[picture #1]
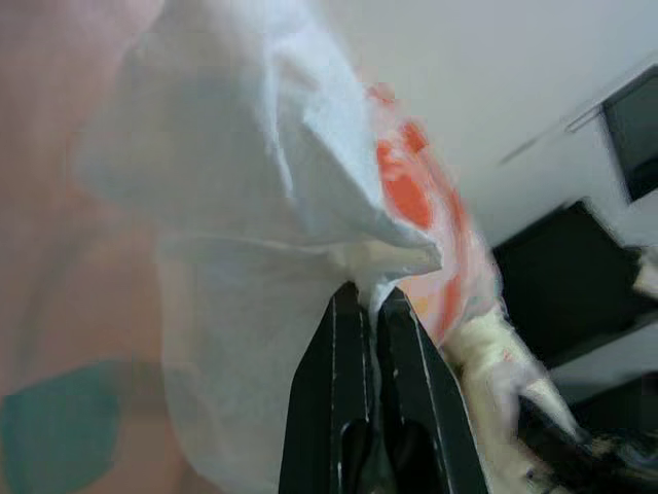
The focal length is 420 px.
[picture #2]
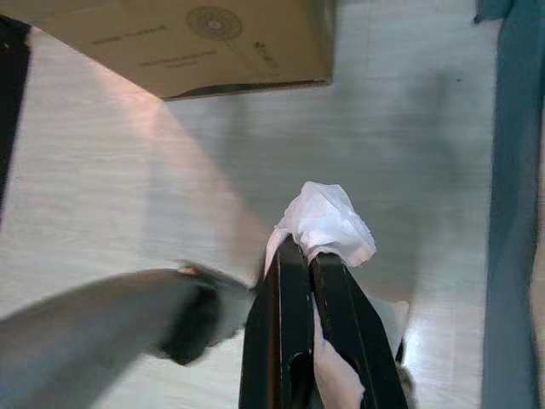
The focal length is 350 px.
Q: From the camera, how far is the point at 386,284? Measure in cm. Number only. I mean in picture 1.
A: 8.9
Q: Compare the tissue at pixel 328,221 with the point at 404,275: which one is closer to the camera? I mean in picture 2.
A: tissue at pixel 328,221
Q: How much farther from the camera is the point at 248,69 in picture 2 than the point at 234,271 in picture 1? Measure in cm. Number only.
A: 49.9
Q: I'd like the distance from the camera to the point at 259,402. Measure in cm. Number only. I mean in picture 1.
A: 11.6
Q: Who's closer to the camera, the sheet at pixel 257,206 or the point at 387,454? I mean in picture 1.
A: point at 387,454
